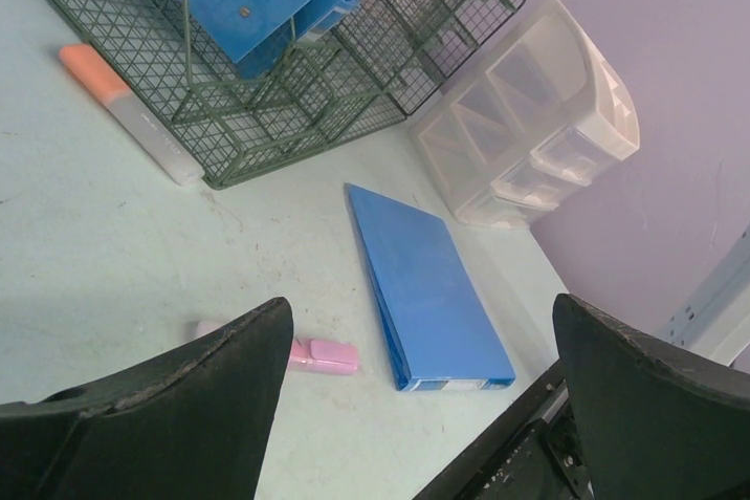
If the photo is rotated 180 degrees, on which side of the pink highlighter at (317, 355) does the blue folder at (444, 345) appear, right or left? Left
Suppose the gripper grabbed at its current spot and missed the pink highlighter at (317, 355); from the camera's view, was the miss to the left or right of the pink highlighter at (317, 355)? Right
